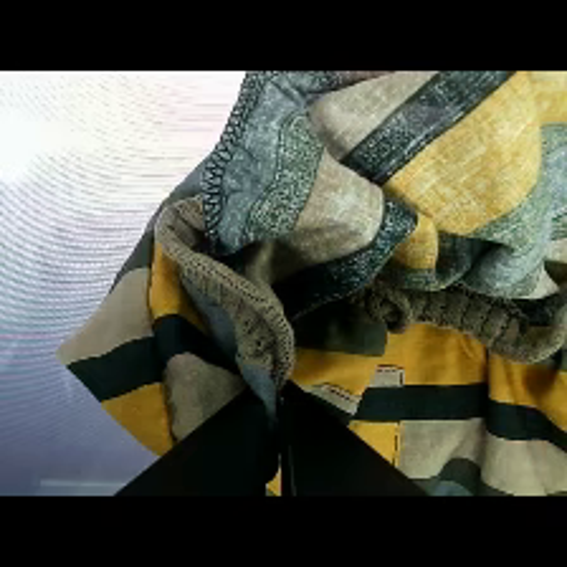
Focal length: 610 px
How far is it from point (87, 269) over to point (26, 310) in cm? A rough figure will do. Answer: 3 cm
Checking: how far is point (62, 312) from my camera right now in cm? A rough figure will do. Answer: 24 cm
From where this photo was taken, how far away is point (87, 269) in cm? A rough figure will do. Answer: 23 cm
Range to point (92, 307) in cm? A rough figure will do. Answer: 24 cm
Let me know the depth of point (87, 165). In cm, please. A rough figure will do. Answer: 22 cm
